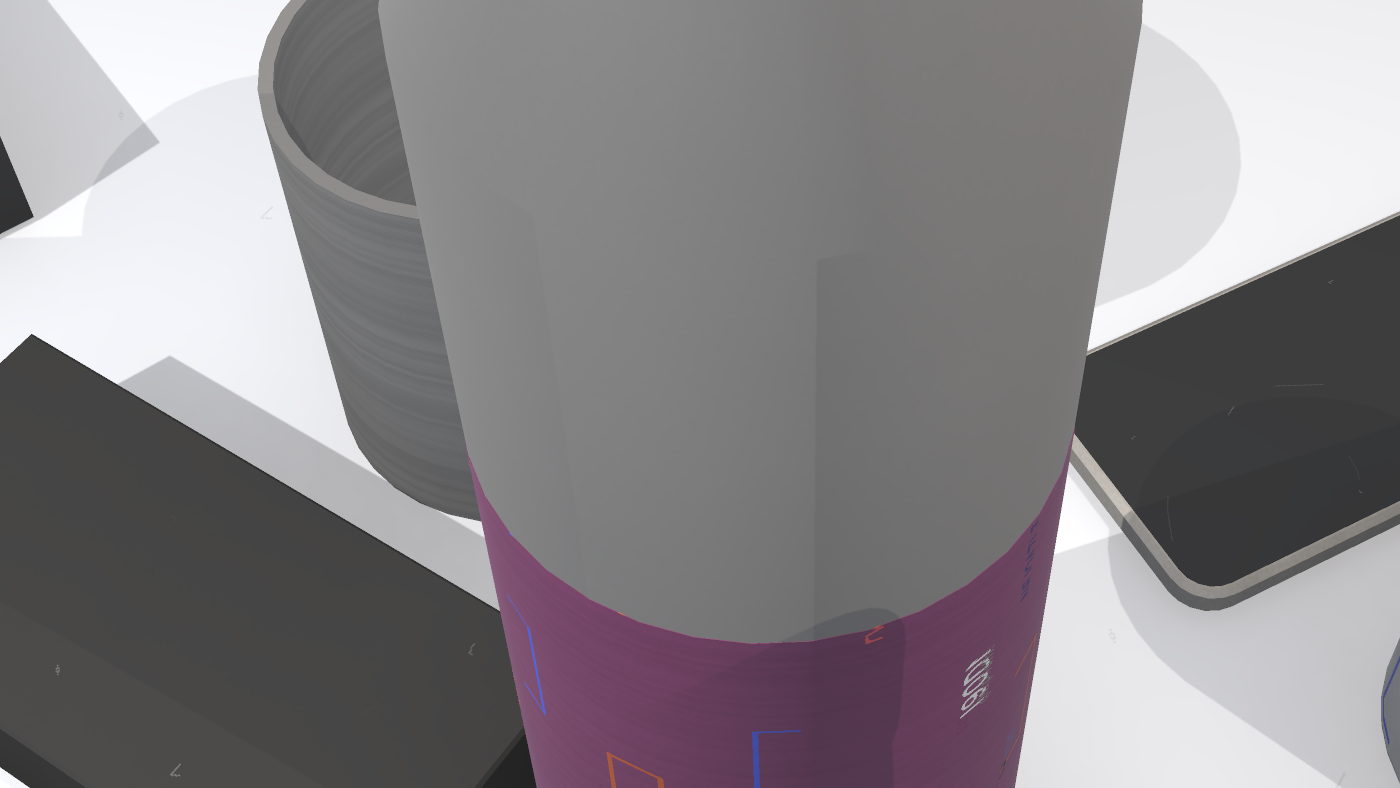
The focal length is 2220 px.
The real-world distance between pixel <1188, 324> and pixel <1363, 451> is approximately 4.9 cm.
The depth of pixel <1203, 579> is 46.7 cm.
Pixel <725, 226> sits 22.9 cm from the camera.
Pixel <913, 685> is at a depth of 31.0 cm.
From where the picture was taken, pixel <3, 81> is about 58.1 cm away.
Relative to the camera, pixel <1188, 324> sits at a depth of 50.8 cm.
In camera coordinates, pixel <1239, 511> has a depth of 47.7 cm.
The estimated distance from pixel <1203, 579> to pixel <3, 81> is 33.2 cm.
